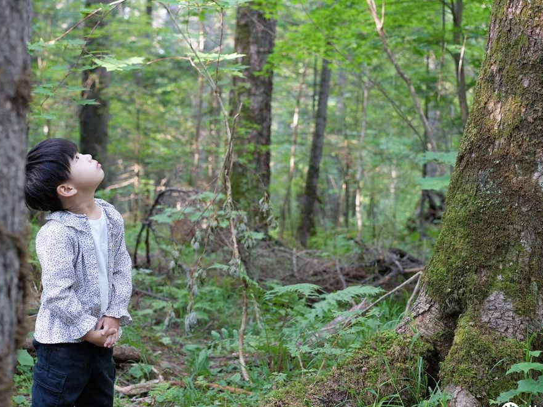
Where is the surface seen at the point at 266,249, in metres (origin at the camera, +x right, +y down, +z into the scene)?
(-0.07, 0.61, 6.90)

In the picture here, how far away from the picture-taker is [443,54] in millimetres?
6708

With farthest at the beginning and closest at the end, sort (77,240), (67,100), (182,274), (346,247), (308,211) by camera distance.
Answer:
(67,100) → (308,211) → (346,247) → (182,274) → (77,240)

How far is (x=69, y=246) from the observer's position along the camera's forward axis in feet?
8.11

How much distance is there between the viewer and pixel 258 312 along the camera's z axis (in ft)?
13.2

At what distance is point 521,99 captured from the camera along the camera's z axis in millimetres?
2729

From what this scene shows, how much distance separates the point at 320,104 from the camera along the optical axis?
1102 centimetres

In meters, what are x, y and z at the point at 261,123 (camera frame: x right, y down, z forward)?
(-0.16, -1.24, 8.06)

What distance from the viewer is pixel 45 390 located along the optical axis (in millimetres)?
2451

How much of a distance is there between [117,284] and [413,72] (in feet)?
31.6

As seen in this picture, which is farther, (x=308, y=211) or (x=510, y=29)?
(x=308, y=211)

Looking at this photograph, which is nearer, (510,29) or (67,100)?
(510,29)

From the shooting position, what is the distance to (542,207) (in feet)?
8.67

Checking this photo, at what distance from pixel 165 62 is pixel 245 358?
442 inches

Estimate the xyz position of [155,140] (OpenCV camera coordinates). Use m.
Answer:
(-3.18, -1.73, 14.19)

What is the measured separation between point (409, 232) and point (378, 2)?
20.4 ft

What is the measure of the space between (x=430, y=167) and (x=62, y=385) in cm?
1100

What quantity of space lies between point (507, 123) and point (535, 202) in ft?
1.46

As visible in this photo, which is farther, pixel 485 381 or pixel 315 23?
pixel 315 23

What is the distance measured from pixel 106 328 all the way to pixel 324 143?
10486mm

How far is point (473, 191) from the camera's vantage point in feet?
9.40

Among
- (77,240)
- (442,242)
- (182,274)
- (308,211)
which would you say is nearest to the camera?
(77,240)

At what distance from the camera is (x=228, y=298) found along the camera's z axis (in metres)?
5.91
